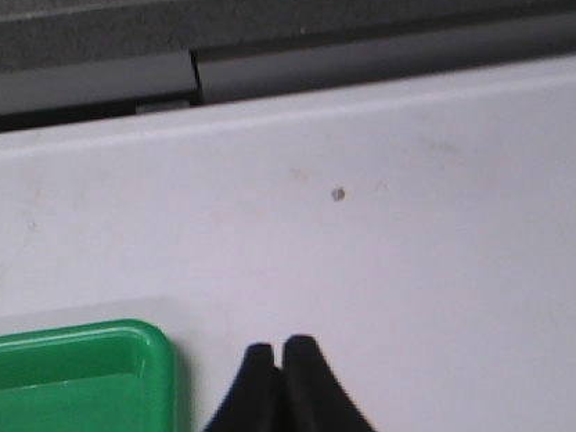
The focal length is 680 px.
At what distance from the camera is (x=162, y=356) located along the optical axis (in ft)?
1.174

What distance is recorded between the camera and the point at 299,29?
441mm

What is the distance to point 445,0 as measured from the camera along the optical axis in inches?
17.16

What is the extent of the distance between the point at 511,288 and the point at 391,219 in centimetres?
8.3

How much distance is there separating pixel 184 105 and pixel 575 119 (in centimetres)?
27.4

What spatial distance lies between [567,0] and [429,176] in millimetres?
147

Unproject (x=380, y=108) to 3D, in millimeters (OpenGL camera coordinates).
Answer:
(66, 77, -483)

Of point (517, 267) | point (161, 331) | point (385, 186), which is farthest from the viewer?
point (385, 186)

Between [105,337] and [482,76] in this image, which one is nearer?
[105,337]

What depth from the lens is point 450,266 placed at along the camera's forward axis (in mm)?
403

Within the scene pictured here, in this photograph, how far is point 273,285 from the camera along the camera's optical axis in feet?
1.327

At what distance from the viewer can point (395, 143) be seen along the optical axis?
46.3 cm

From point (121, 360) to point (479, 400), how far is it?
0.630 ft

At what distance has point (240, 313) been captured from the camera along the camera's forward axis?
0.394 m

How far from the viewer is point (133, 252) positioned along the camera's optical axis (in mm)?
425

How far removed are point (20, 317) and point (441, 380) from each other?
24.5 centimetres

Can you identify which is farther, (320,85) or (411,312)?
(320,85)

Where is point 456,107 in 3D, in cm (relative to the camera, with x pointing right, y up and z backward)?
(11.8, 7.6, -47.7)

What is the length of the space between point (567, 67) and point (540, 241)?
155 mm

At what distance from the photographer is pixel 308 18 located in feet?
1.427

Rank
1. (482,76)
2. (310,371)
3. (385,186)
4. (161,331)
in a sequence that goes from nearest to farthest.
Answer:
(310,371)
(161,331)
(385,186)
(482,76)

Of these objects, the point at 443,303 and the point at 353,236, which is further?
the point at 353,236

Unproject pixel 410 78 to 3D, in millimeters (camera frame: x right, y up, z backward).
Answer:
(91, 102, -503)
